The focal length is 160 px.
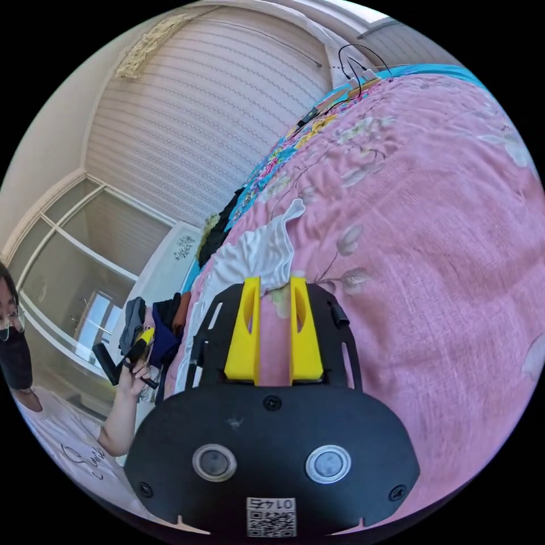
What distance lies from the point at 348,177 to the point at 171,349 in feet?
2.435

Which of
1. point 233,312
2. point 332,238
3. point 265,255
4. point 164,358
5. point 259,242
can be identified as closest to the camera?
point 233,312

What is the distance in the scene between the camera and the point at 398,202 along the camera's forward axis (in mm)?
86

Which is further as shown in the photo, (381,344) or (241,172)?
(241,172)

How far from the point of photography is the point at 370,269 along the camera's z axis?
3.51 inches

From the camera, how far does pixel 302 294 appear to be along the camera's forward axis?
9.8 cm

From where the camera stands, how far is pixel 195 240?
1583 mm

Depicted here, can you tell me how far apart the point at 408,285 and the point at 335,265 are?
0.193 ft

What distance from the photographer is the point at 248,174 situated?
4.233ft

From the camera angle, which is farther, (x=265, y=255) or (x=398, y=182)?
(x=265, y=255)

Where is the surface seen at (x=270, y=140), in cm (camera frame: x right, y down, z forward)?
(-1.0, -118.2, 105.3)

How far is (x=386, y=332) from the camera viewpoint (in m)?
0.066

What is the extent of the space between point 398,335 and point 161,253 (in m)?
1.686

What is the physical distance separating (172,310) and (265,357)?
2.211ft

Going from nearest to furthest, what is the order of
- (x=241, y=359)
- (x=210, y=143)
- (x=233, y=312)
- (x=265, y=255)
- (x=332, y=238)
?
(x=241, y=359), (x=233, y=312), (x=332, y=238), (x=265, y=255), (x=210, y=143)

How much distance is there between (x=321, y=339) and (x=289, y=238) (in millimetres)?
157

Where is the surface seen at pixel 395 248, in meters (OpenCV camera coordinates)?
(0.076, -0.019, 0.078)

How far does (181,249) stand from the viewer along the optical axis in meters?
1.439

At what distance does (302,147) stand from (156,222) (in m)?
1.897

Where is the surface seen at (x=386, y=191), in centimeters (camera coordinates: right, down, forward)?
(9.5, -7.3, 10.0)

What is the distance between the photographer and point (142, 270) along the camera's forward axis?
1.216 m

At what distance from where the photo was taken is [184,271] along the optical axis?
1352 millimetres

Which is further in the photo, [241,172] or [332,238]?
[241,172]
